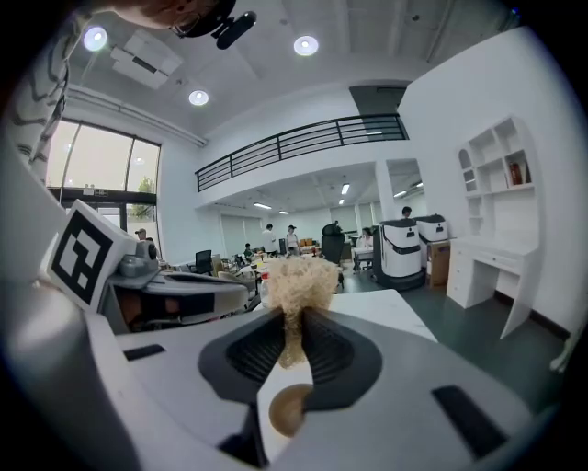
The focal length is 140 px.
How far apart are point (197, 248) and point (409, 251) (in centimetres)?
503.0

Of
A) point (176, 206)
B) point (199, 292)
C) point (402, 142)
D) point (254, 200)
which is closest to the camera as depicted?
point (199, 292)

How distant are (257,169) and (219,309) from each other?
3547 mm

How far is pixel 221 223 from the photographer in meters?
4.859

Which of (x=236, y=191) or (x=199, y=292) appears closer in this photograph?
(x=199, y=292)

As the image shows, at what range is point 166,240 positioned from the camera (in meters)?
2.808

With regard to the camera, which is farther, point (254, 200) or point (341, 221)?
point (341, 221)

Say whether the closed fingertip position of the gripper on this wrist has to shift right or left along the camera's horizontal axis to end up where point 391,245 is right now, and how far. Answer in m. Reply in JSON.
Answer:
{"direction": "right", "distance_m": 1.371}

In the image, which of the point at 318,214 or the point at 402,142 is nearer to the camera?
the point at 402,142

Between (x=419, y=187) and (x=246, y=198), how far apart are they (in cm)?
642.3

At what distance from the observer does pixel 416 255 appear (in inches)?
63.17

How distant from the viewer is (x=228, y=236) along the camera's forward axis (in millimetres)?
5106

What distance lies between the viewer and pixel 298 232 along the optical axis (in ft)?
18.708

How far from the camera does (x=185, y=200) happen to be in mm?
3396

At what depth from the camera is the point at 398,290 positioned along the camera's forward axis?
1.662m

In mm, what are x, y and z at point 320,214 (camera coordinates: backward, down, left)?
(-5405, -939, -987)

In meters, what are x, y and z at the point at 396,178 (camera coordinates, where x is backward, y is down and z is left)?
(-3.623, -1.918, -3.204)

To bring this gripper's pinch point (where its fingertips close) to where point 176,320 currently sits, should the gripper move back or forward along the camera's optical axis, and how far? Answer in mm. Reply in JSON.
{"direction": "back", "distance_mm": 22}

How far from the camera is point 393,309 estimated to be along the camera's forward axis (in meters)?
0.448

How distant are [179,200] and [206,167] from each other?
1289 millimetres

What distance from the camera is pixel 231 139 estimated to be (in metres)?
3.399

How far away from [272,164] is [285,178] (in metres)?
0.504

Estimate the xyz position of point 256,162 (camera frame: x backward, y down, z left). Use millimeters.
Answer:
(-3227, -1950, 986)

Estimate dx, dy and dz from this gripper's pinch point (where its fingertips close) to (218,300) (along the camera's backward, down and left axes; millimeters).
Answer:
(-8, 5, 65)

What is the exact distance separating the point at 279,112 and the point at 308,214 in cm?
364.5

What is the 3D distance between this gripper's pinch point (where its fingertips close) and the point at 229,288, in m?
0.064

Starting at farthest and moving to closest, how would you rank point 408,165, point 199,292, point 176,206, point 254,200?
point 254,200 → point 176,206 → point 408,165 → point 199,292
